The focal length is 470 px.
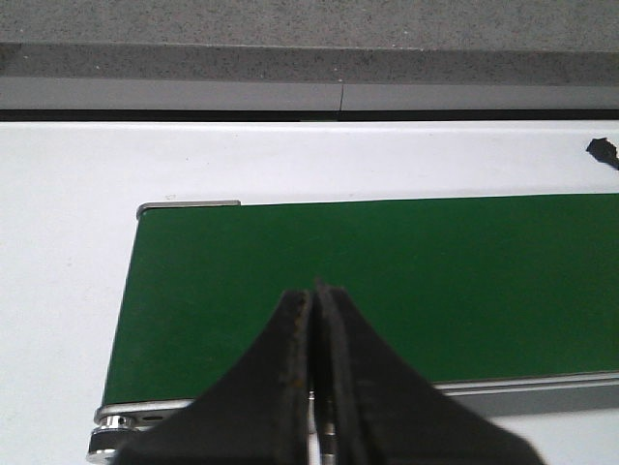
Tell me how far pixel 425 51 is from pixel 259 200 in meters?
0.23

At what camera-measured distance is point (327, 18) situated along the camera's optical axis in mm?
515

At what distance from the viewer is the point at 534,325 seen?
0.32m

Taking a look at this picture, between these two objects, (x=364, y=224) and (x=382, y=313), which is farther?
(x=364, y=224)

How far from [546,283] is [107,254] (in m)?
0.36

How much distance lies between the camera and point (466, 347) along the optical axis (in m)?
0.31

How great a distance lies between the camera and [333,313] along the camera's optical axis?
0.10 m

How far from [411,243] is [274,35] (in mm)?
268

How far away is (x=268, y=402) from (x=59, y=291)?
0.39 meters

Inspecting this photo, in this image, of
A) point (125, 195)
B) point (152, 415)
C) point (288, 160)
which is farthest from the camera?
point (288, 160)

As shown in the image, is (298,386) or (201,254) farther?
(201,254)

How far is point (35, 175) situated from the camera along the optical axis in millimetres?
476

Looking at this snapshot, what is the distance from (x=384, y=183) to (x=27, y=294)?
0.34 meters

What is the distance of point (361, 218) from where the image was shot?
1.225 ft

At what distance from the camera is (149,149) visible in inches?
20.04

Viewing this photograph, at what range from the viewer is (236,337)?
1.002ft

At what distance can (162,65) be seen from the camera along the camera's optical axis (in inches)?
19.16

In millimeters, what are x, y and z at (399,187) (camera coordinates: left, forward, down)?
(-93, 492, -24)

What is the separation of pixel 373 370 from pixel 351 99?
1.611 ft

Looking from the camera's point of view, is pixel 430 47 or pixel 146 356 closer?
pixel 146 356

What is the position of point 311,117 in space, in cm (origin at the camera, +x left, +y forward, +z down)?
(-0.2, 56.0, -11.0)

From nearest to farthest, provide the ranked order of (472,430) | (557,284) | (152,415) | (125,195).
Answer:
1. (472,430)
2. (152,415)
3. (557,284)
4. (125,195)

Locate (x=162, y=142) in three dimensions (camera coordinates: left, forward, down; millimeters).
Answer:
(161, 517, -74)
